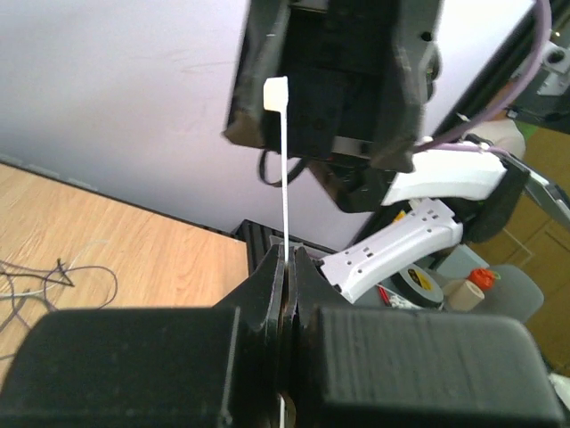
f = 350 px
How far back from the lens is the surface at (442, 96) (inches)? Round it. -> Maybe 27 in.
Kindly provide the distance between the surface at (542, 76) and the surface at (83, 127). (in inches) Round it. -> They're about 34 in apart.
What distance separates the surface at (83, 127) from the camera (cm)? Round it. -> Close to 61 cm.
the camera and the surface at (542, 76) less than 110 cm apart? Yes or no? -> Yes
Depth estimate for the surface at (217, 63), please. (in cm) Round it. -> That's 59 cm.
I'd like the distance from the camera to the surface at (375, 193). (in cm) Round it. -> About 31 cm.
